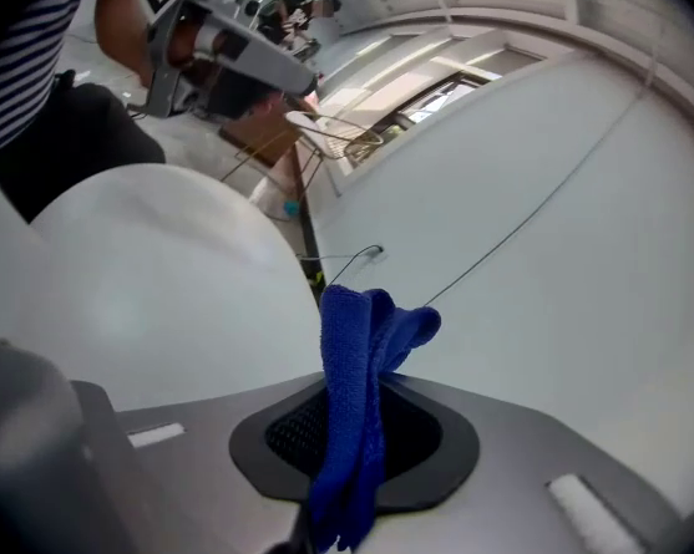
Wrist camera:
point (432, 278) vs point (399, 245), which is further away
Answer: point (399, 245)
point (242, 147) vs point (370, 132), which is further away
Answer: point (370, 132)
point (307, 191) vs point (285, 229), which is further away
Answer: point (307, 191)
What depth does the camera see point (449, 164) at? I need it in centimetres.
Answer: 71
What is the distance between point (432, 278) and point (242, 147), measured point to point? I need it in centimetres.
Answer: 143
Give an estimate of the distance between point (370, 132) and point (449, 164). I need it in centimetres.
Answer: 118
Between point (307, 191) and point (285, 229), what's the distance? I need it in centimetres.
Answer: 45
